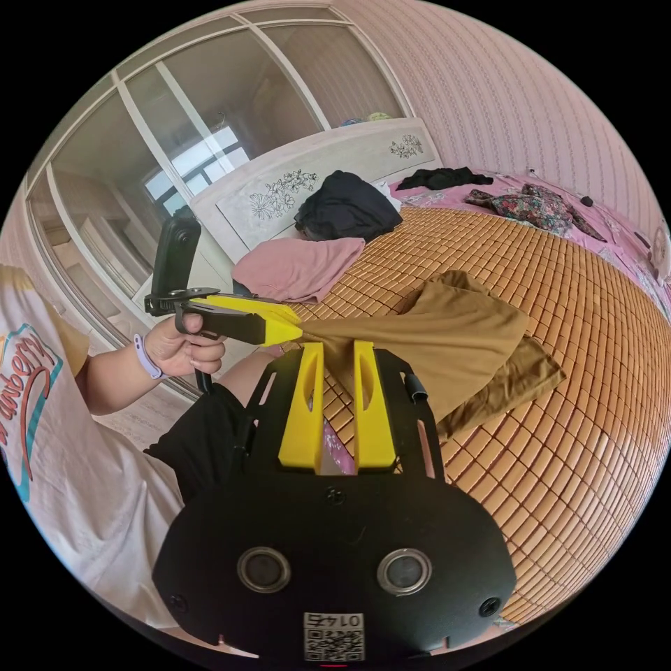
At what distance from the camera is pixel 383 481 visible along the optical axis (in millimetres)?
47

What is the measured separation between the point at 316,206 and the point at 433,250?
0.574 m

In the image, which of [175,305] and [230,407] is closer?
[175,305]

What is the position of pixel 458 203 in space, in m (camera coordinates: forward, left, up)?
(0.730, -0.620, 0.702)

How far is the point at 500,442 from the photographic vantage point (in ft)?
0.647

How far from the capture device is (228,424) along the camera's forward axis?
1.113 feet

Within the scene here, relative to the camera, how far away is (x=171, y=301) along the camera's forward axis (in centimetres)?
14.1

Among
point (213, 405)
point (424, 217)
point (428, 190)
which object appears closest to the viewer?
point (213, 405)

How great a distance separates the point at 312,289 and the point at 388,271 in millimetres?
246

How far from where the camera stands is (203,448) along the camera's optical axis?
0.284 meters

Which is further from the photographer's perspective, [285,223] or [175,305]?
[285,223]

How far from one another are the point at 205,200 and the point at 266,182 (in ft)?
1.251

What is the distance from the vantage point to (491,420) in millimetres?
221

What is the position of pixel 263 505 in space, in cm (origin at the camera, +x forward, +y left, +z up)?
(4.0, 2.0, -4.4)

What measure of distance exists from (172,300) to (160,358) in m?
0.082

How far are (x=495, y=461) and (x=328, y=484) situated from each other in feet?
0.947

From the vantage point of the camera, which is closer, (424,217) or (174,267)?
(174,267)

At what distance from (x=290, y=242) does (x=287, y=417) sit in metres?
0.890

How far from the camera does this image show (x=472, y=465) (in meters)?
0.198

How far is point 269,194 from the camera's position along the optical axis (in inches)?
37.73

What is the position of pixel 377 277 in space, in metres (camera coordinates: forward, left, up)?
(0.565, -0.122, 0.194)

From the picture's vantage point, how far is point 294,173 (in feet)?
3.135

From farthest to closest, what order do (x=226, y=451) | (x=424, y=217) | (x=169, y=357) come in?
(x=424, y=217) > (x=226, y=451) > (x=169, y=357)
